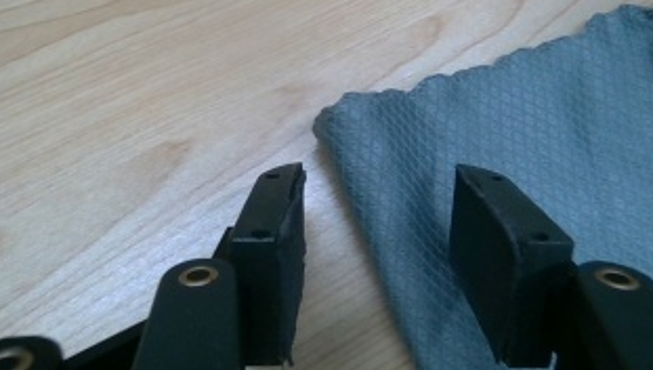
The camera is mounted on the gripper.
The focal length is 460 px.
(1) Is point (x=93, y=118) at a shallower depth than point (x=385, y=215)? Answer yes or no.
Solution: No
(2) So which is further, point (x=219, y=148) or point (x=383, y=116)?
Solution: point (x=219, y=148)
(3) What is the distance between the camera and point (x=61, y=217)? In inches, please.
Solution: 4.5
(4) quick q: point (x=639, y=314) under 6 in from the cam? Answer yes or no.
Solution: Yes
(5) Distance of point (x=238, y=72) from the lens? In inches, please.
Solution: 5.2
(6) How far off is point (x=61, y=217) from point (x=639, y=314)? In inches, please.
Solution: 4.8
